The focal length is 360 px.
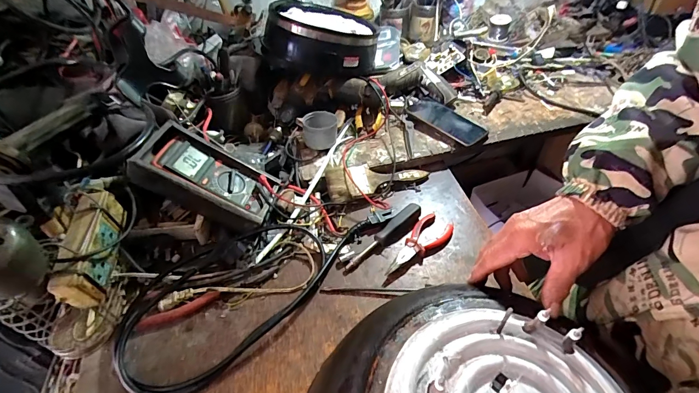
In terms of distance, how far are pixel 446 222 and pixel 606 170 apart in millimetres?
297

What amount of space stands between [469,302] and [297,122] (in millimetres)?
527

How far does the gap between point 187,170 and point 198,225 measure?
0.09 meters

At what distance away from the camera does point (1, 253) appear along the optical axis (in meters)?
0.28

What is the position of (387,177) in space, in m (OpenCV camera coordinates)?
(0.068, -0.034, 0.662)

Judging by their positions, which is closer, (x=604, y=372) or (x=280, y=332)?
(x=604, y=372)

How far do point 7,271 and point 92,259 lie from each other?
4.87 inches

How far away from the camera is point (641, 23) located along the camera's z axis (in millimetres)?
998

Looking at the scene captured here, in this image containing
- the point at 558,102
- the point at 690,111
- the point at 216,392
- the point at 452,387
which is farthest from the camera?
the point at 558,102

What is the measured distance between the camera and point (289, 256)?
55.8cm

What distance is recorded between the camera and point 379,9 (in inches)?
44.58

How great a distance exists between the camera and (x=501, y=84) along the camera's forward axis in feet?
2.85

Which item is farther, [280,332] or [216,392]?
[280,332]

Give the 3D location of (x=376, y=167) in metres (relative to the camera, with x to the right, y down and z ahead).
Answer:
(0.050, -0.054, 0.677)

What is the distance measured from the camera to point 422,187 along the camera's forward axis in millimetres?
679

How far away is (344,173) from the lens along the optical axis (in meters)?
0.64

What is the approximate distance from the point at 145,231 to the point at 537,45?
1022 millimetres

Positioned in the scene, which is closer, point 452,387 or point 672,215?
point 452,387

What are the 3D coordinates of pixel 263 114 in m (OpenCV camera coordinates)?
(-0.199, -0.190, 0.844)

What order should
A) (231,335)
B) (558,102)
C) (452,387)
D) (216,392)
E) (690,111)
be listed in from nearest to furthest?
1. (452,387)
2. (690,111)
3. (216,392)
4. (231,335)
5. (558,102)

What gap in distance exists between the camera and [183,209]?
22.45 inches

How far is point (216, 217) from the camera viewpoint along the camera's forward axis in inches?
21.94

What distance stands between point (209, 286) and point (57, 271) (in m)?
0.17
